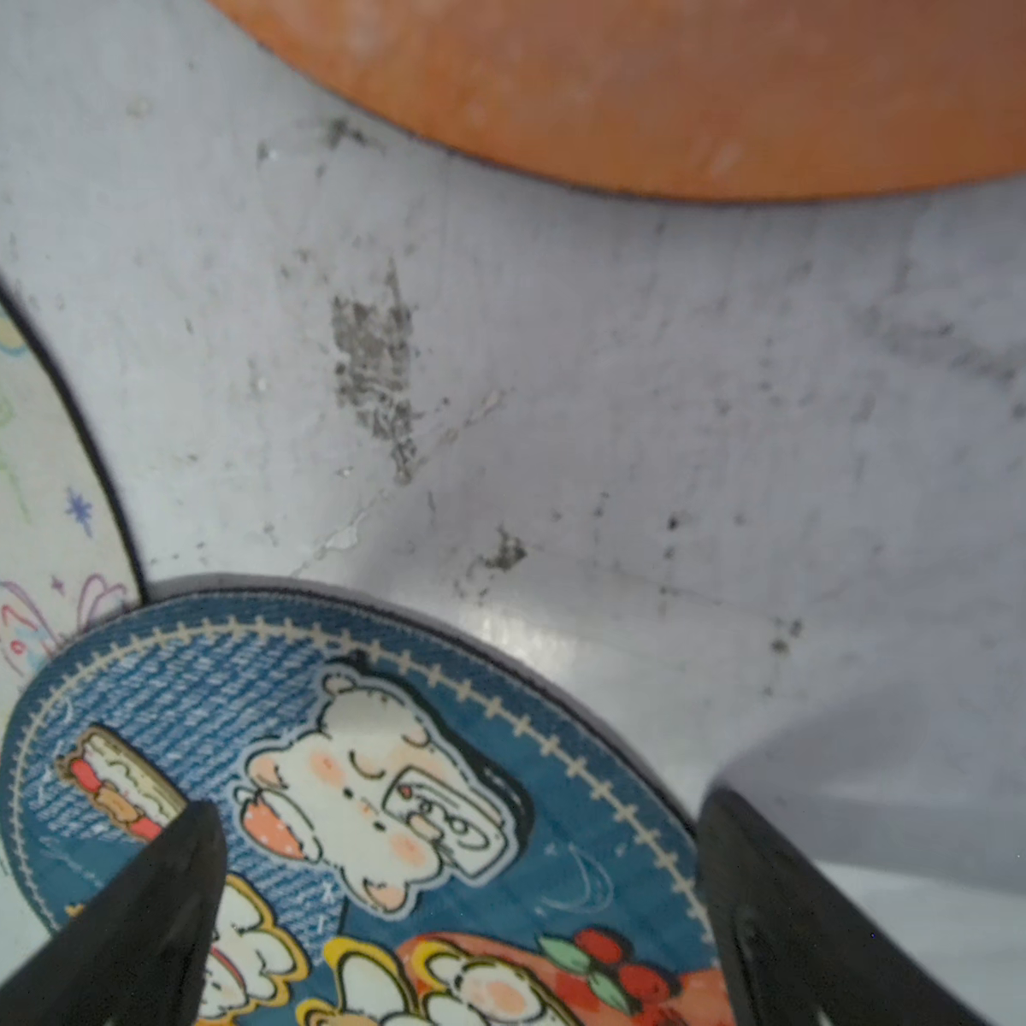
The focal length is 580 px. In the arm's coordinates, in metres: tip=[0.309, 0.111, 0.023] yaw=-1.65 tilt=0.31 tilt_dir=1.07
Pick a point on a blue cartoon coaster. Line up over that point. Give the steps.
Blue cartoon coaster: at (462, 863)
Where the gripper would land: (476, 782)
Error right in the picture ≈ -0.002 m
Error up in the picture ≈ -0.020 m
Picture right, in the arm's axes = (cos(yaw), sin(yaw)) = (cos(-1.65), sin(-1.65)) = (-0.079, -0.997)
Picture up, in the arm's axes = (-sin(yaw), cos(yaw)) = (0.997, -0.079)
Move = error right · picture right + error up · picture up = -0.002 · (-0.079, -0.997) + (-0.020) · (0.997, -0.079) = (-0.020, 0.004) m
New position = tip + move = (0.309, 0.111) + (-0.020, 0.004) = (0.289, 0.115) m
Length of the move = √((-0.020)² + 0.004²) = 0.02040 m
Already lined up (within 0.02 m)? 0.02040 ≥ 0.02, so no
